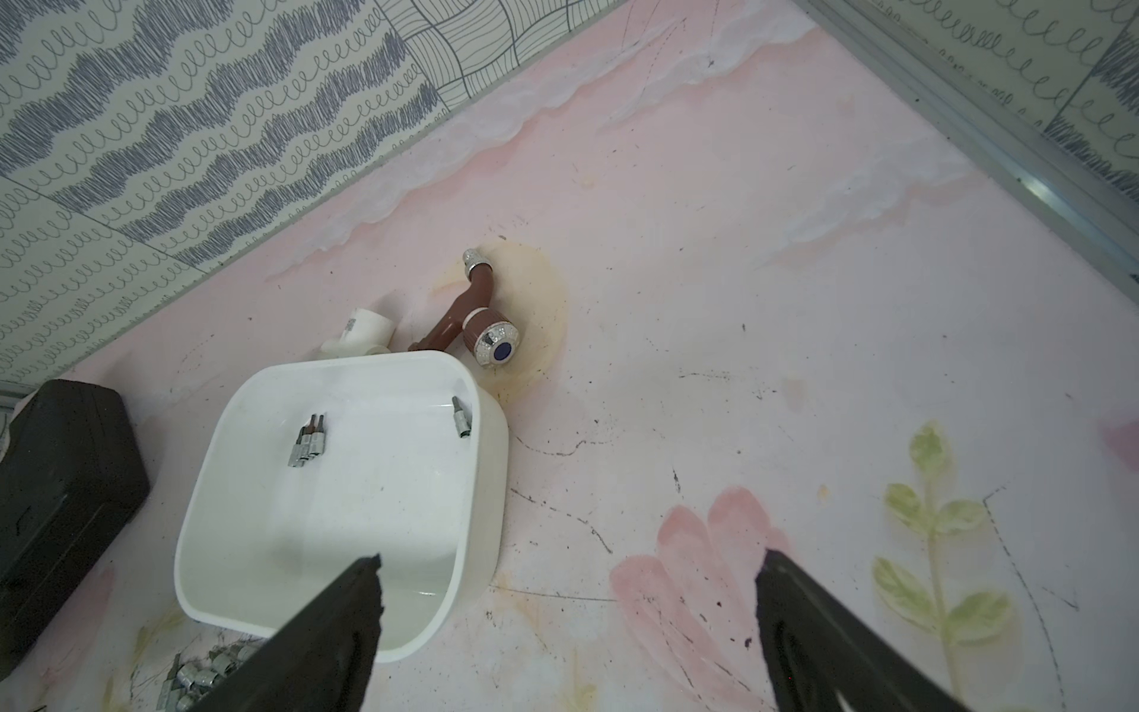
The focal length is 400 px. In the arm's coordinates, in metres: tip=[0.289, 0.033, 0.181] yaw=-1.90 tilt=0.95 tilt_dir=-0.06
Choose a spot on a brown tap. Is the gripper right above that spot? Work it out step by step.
Brown tap: pixel (478, 315)
Spot straight below the gripper: (663, 558)
Offset right in the picture ≈ -0.119 m
Offset up in the picture ≈ 0.154 m
Picture right, in the arm's axes = (cos(yaw), sin(yaw)) = (cos(-1.90), sin(-1.90)) = (-0.323, -0.946)
Picture up, in the arm's axes = (-sin(yaw), cos(yaw)) = (0.946, -0.323)
Move = offset right × picture right + offset up × picture up = -0.119 × (-0.323, -0.946) + 0.154 × (0.946, -0.323) = (0.184, 0.063) m
Goal = tip + move = (0.289, 0.033) + (0.184, 0.063) = (0.473, 0.096) m
Distance to move = √(0.184² + 0.063²) = 0.194 m
Lined up (within 0.02 m)? 0.194 ≥ 0.02, so no
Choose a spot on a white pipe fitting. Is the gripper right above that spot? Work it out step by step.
White pipe fitting: pixel (363, 330)
Spot straight below the gripper: (663, 558)
Offset right in the picture ≈ -0.234 m
Offset up in the picture ≈ 0.161 m
Picture right, in the arm's axes = (cos(yaw), sin(yaw)) = (cos(-1.90), sin(-1.90)) = (-0.323, -0.946)
Picture up, in the arm's axes = (-sin(yaw), cos(yaw)) = (0.946, -0.323)
Move = offset right × picture right + offset up × picture up = -0.234 × (-0.323, -0.946) + 0.161 × (0.946, -0.323) = (0.228, 0.169) m
Goal = tip + move = (0.289, 0.033) + (0.228, 0.169) = (0.517, 0.202) m
Distance to move = √(0.228² + 0.169²) = 0.284 m
Lined up (within 0.02 m)? 0.284 ≥ 0.02, so no
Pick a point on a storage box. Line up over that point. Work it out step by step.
Storage box: pixel (481, 481)
Spot straight below the gripper: (663, 558)
Offset right in the picture ≈ -0.094 m
Offset up in the picture ≈ 0.038 m
Picture right, in the arm's axes = (cos(yaw), sin(yaw)) = (cos(-1.90), sin(-1.90)) = (-0.323, -0.946)
Picture up, in the arm's axes = (-sin(yaw), cos(yaw)) = (0.946, -0.323)
Move = offset right × picture right + offset up × picture up = -0.094 × (-0.323, -0.946) + 0.038 × (0.946, -0.323) = (0.066, 0.077) m
Goal = tip + move = (0.289, 0.033) + (0.066, 0.077) = (0.355, 0.110) m
Distance to move = √(0.066² + 0.077²) = 0.101 m
Lined up before moving (within 0.02 m)? 0.101 ≥ 0.02, so no
